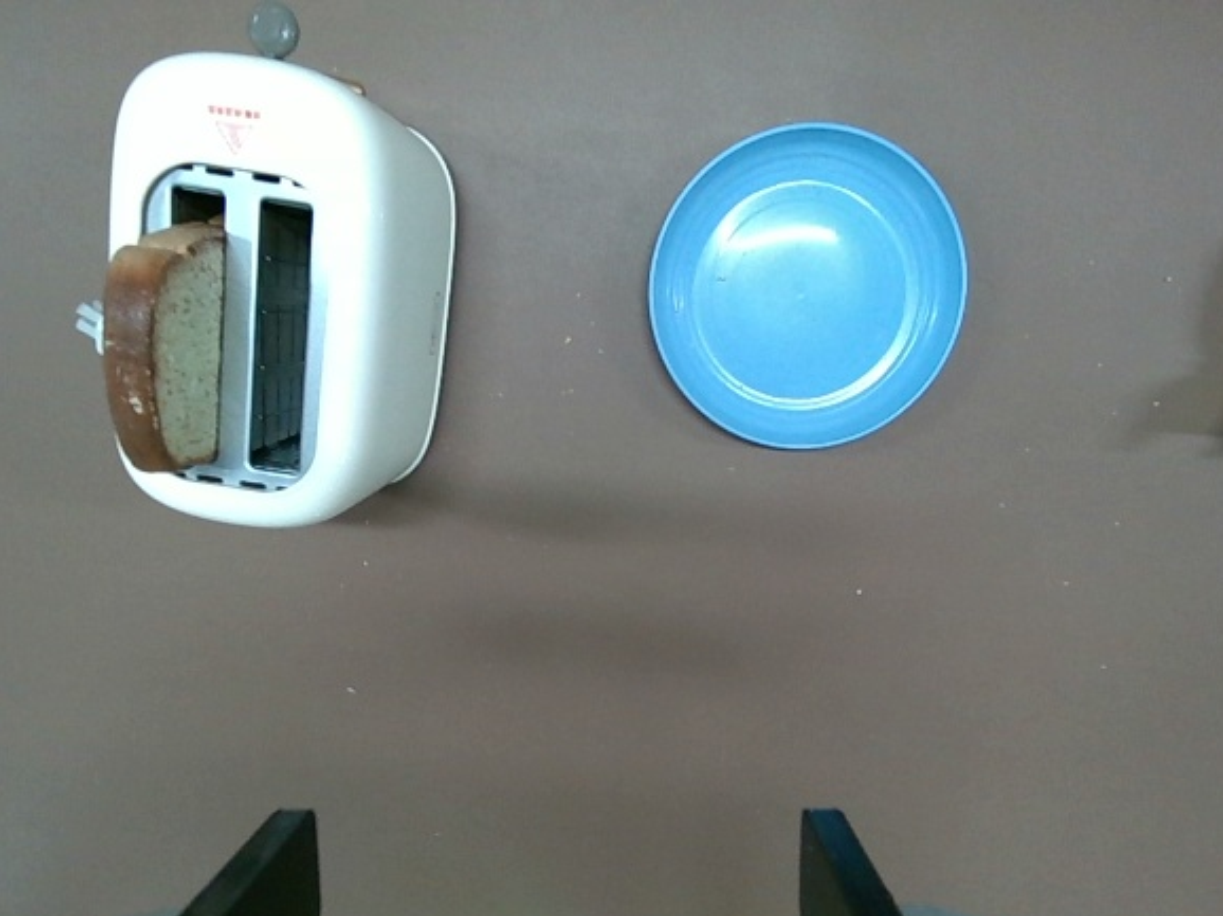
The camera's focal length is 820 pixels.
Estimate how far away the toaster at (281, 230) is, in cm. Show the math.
True size: about 21.5 cm
Opposite edges: (268, 526), (289, 63)
Size in the image = sqrt((289 - 268)^2 + (526 - 63)^2) = 463 px
Distance = focal length * true size / size in the image = 820 * 21.5 / 463 = 38.1 cm
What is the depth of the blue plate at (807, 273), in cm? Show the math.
True size: about 19.9 cm
Opposite edges: (808, 123), (808, 447)
Size in the image = 447 - 123 = 324 px
Distance = focal length * true size / size in the image = 820 * 19.9 / 324 = 50.4 cm
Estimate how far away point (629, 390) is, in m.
0.554
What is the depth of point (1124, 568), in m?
0.580
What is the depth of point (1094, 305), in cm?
53.7
